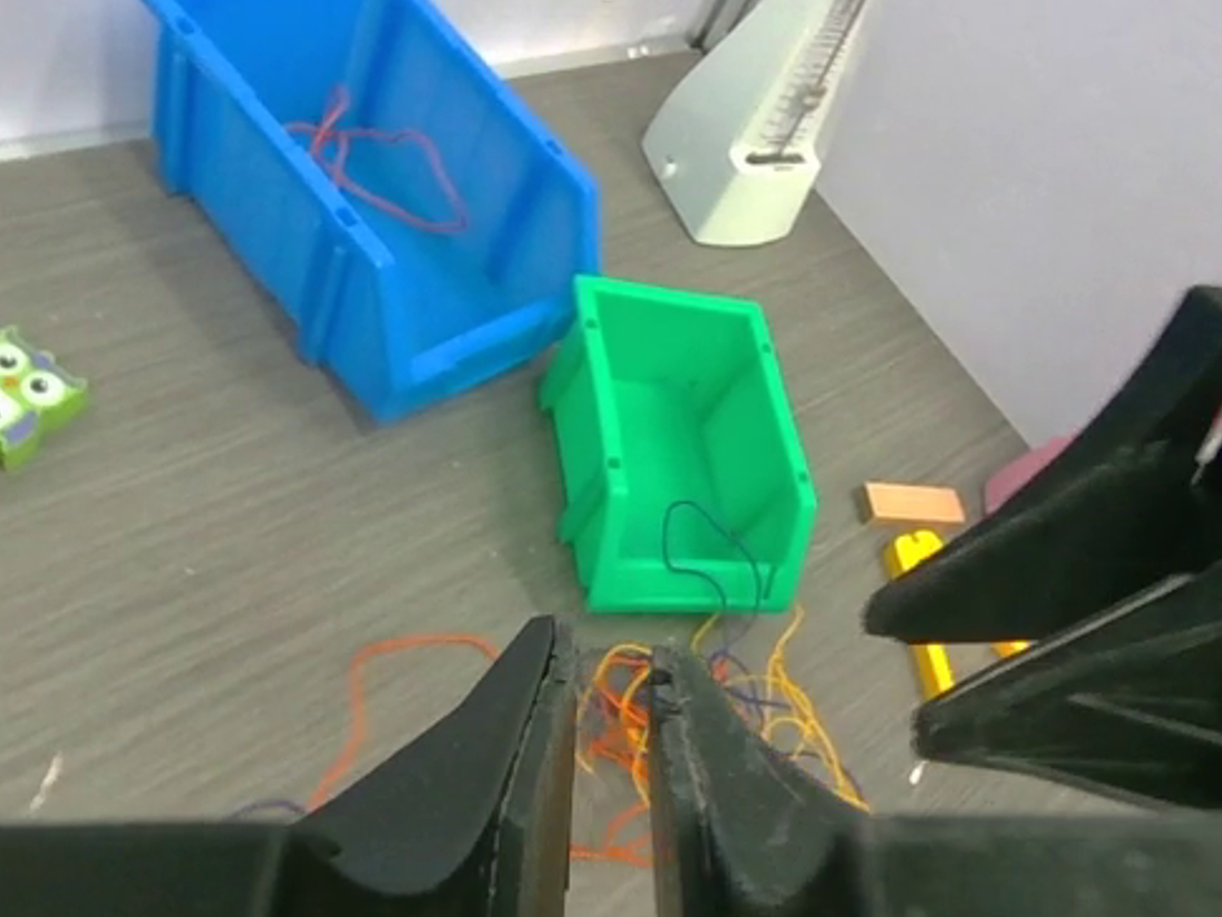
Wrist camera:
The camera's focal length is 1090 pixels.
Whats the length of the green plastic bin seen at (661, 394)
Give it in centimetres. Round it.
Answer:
19 centimetres
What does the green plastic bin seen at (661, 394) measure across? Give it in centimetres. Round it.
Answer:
13 centimetres
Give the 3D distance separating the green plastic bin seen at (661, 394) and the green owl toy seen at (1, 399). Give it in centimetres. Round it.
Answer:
37 centimetres
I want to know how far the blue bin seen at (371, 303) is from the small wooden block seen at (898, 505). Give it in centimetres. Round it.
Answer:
37 centimetres
